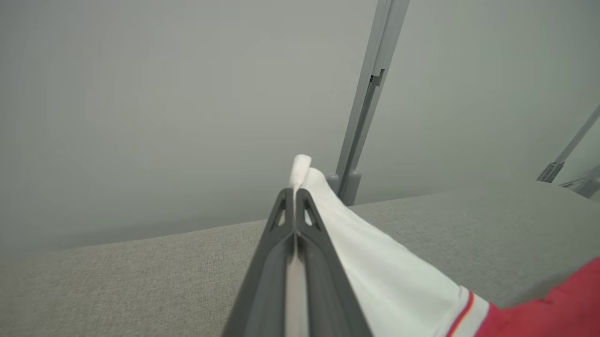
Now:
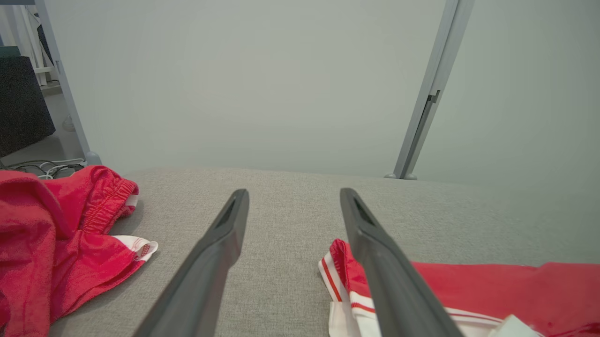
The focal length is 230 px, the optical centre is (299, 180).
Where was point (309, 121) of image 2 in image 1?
[213, 123]
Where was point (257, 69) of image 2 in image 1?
[100, 45]
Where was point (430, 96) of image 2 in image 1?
[373, 77]
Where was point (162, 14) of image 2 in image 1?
out of view
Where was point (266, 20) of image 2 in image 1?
out of view
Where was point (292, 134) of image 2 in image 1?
[191, 143]
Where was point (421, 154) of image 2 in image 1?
[365, 147]
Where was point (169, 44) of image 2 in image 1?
out of view
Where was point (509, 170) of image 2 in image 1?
[450, 151]
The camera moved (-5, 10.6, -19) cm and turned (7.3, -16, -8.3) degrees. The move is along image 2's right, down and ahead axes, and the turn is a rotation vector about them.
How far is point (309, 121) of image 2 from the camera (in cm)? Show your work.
Match in image 1: (213, 123)
Lens distortion: small
Corrected for the turn = (213, 123) rotated by (-7.3, 16, 8.3) degrees = (288, 149)
Disparity in y = 149 − 121 = 28 px
Pixels from centre = 149 − 180 = -31 px
Depth = (focal length × move down − pixels from centre × move ahead) / disparity = (230 × 10.6 − (-31) × (-19)) / 28 = (2438 − 589) / 28 = 1849 / 28 = 66.0 cm
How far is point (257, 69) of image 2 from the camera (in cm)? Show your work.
Match in image 1: (100, 45)
Lens distortion: too large to triangulate
Depth ≈ 59.5 cm
